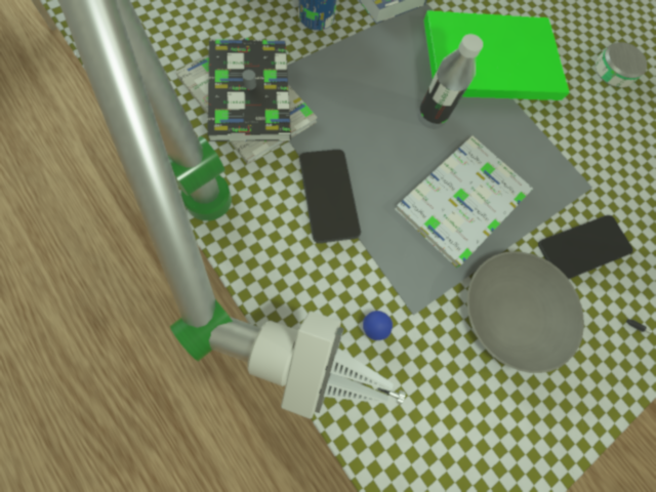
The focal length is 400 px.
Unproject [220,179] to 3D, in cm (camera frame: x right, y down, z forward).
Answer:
(-16.3, -10.0, 60.5)

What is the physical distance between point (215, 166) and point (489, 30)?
2.003 ft

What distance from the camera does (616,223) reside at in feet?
2.233

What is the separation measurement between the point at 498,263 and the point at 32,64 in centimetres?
177.5

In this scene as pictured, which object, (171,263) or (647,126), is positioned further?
(647,126)

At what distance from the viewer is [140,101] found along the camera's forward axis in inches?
13.67

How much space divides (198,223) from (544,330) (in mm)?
558

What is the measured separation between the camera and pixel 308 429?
118.9cm

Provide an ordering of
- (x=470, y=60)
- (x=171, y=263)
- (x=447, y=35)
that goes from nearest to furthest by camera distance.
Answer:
(x=171, y=263) < (x=470, y=60) < (x=447, y=35)

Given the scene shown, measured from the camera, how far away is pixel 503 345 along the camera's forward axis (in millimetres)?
594

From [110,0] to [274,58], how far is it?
40.4cm

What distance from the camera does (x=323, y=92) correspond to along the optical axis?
71.3cm

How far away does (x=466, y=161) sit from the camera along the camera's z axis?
0.678 metres

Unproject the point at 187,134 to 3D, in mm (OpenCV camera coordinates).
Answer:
(-164, -130, 464)

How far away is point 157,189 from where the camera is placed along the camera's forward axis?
376 millimetres

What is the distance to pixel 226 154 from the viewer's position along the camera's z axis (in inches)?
25.91

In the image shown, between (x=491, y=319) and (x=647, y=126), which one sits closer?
(x=491, y=319)
